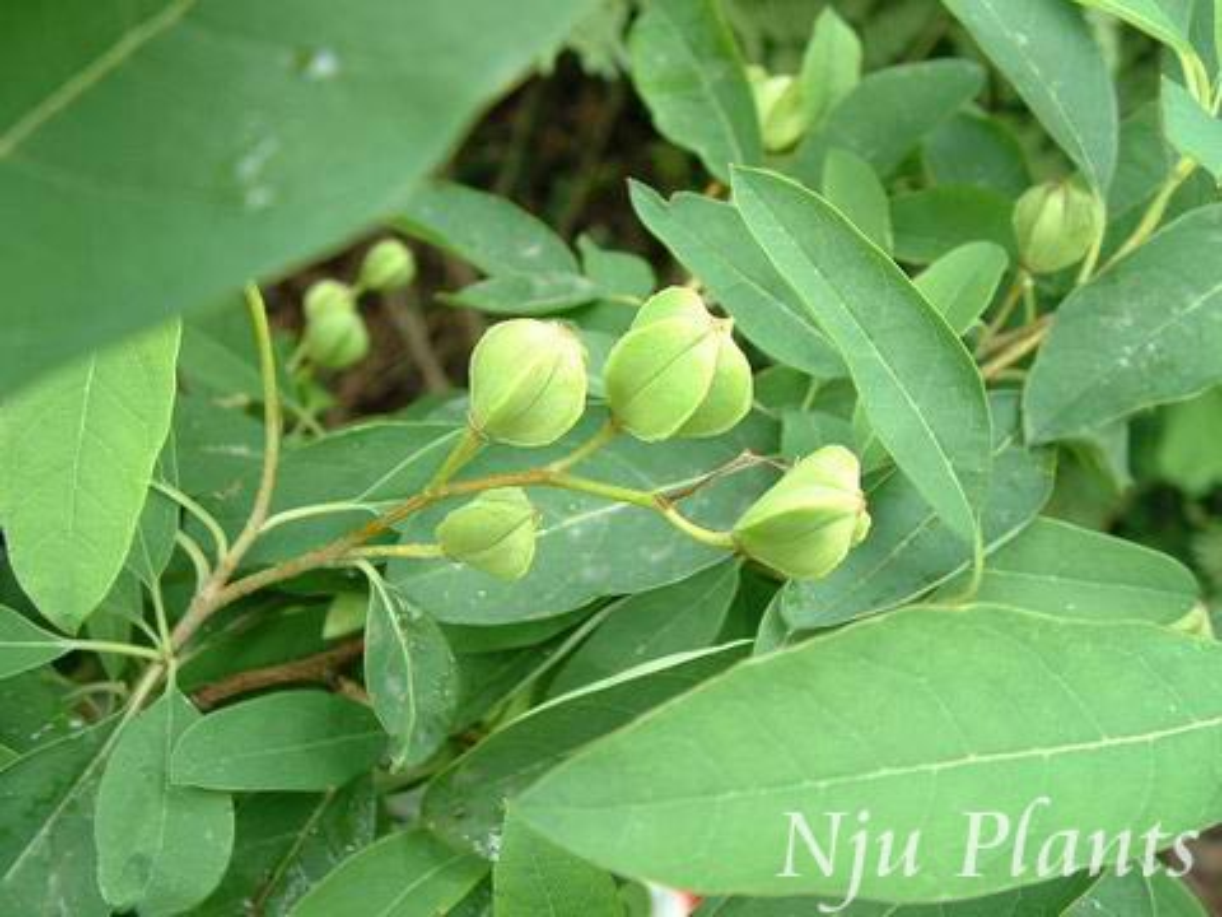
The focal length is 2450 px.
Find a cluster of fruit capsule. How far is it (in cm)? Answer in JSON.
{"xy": [642, 406], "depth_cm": 24.6}
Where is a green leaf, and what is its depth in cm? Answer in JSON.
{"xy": [591, 528], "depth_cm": 27.4}
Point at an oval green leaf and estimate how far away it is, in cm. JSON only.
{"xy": [882, 345], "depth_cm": 25.9}
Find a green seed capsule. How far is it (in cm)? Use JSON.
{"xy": [678, 370], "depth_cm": 24.4}
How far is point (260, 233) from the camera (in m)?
0.169
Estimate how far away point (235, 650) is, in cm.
29.2
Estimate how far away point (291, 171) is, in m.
0.170
